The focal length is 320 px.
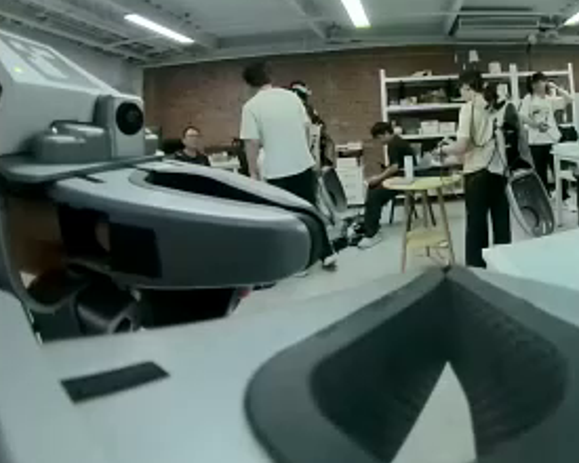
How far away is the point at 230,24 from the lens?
4.532 meters

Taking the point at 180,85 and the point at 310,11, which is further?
the point at 180,85

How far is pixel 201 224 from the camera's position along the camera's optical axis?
0.413 ft

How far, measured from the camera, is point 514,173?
58.18 inches

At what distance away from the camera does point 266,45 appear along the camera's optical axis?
4.992 m

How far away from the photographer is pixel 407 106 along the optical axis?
4095mm

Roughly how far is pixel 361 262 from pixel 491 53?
3.719 metres

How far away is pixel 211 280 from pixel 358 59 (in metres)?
5.238

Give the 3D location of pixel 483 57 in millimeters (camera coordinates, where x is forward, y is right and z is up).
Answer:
(3619, 2748, 2519)

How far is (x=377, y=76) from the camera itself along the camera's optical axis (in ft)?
14.736

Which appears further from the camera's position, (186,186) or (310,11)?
(310,11)

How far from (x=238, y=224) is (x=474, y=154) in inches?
75.15

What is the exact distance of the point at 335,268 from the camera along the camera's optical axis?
2841 mm

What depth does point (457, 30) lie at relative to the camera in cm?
353.2

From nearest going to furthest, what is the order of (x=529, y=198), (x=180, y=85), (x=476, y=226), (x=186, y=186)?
(x=186, y=186) < (x=529, y=198) < (x=476, y=226) < (x=180, y=85)

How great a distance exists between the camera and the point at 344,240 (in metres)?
3.326

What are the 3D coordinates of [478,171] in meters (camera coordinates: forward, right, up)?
(1.651, 1.095, 0.306)

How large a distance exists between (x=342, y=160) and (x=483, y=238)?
3.081 meters

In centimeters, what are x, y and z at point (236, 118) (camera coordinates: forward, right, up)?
(549.5, -96.7, 181.2)

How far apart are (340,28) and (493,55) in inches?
100.64

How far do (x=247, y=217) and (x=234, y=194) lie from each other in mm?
43

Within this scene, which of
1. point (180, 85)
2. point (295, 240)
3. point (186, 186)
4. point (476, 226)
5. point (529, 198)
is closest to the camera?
point (295, 240)
